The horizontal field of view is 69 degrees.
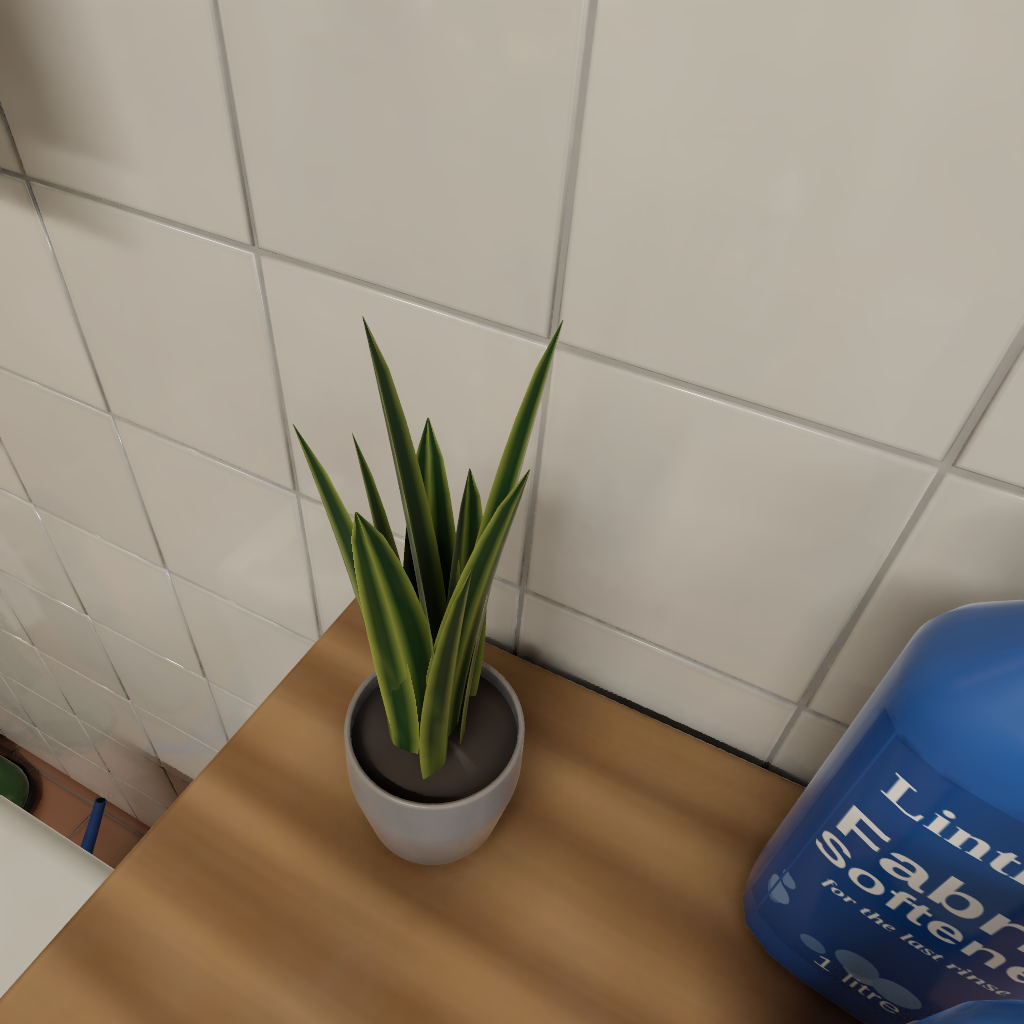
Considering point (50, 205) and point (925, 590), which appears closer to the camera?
point (925, 590)

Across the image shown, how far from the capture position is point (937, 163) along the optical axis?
0.704 feet

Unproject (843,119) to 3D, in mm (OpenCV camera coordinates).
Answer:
(97, -115, 219)

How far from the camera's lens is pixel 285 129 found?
0.31 meters

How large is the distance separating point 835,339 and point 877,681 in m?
0.17

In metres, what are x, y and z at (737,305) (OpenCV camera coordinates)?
(0.080, -0.073, 0.265)

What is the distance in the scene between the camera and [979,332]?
236mm

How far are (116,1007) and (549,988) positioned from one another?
17.2 centimetres

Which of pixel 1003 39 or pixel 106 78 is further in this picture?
pixel 106 78

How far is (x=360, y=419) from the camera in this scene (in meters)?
0.39

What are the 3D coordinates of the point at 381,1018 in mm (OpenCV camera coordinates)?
(-52, 202, 299)

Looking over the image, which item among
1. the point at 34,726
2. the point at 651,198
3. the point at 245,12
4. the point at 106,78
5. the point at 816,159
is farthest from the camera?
the point at 34,726

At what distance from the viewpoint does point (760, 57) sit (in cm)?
21.9

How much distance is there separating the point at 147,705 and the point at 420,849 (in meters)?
0.65

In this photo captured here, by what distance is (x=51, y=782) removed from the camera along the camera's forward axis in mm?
1261

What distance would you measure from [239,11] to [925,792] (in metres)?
0.36

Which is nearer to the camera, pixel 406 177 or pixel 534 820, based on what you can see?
pixel 406 177

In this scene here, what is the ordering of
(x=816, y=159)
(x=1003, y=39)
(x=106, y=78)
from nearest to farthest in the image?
1. (x=1003, y=39)
2. (x=816, y=159)
3. (x=106, y=78)

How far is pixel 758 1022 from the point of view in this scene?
0.31m

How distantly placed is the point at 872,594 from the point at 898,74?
0.20 meters

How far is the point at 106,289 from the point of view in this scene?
1.393 feet

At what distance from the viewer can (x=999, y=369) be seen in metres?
0.24

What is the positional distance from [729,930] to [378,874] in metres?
0.16
